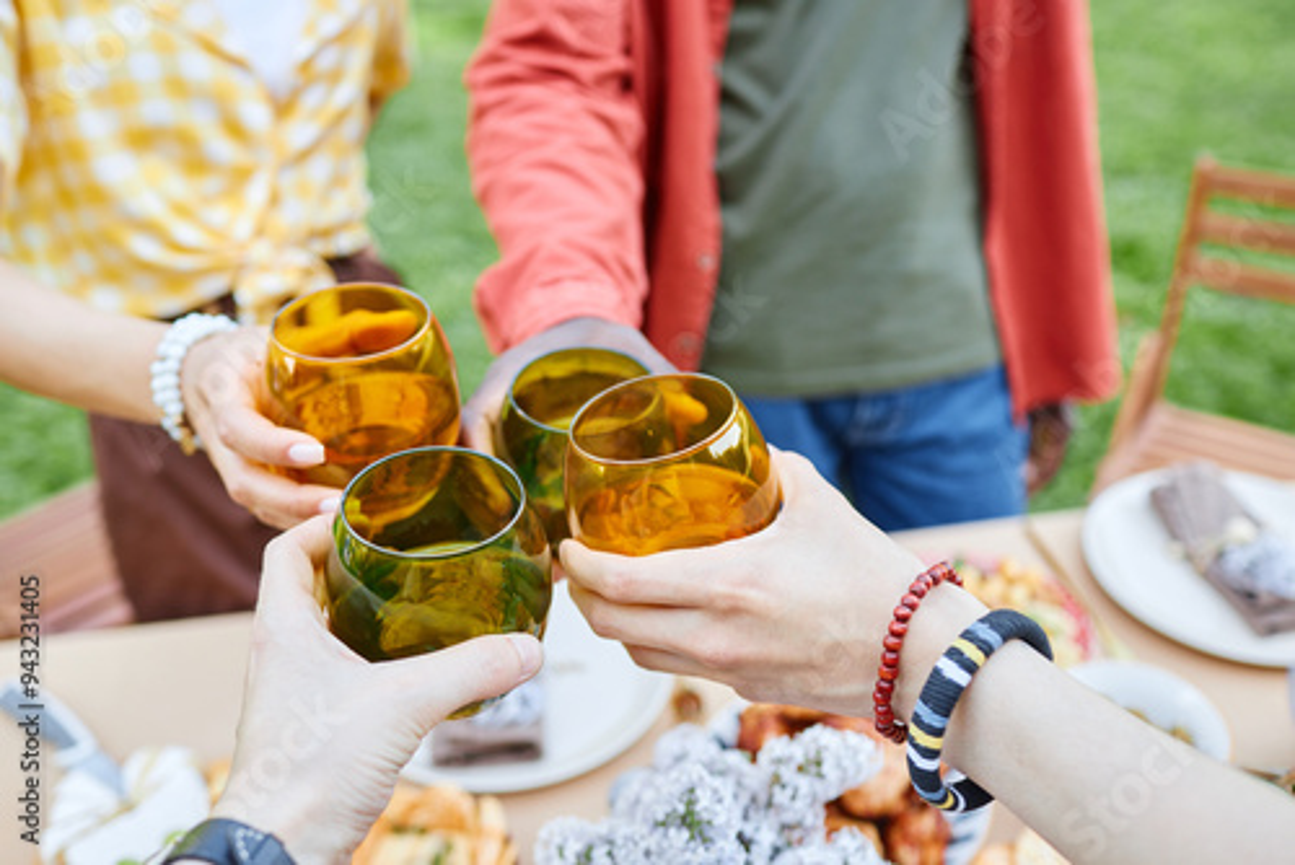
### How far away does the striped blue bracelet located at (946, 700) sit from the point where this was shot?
70.8 cm.

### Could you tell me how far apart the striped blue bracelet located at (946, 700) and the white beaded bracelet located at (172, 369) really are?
43.2 cm.

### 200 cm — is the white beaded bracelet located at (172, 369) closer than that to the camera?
Yes.

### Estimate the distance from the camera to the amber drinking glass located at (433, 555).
67.2 cm.

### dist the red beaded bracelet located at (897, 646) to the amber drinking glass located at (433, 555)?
19.5 cm.

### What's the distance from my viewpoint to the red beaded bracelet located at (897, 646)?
71.8 cm.

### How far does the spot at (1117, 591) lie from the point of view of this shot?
103.5 cm.

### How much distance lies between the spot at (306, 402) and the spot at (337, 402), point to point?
1.6 cm.

